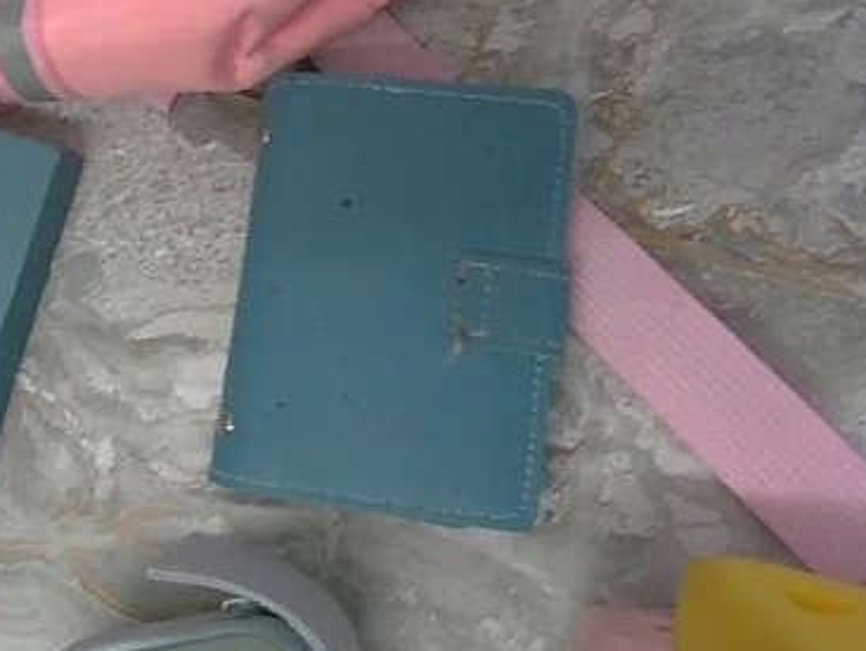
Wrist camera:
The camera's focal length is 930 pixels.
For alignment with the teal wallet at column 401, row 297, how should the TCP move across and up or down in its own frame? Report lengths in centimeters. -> You'd move 2.0 cm to the right and 3.0 cm down.
